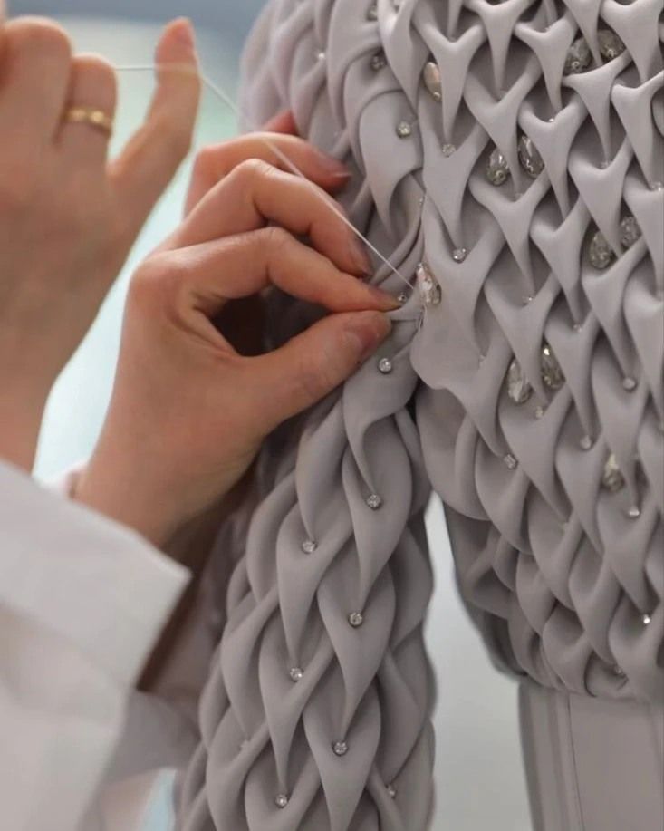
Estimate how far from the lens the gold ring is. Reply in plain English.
The depth is 663 millimeters.
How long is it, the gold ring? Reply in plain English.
About 18 millimeters, I think.
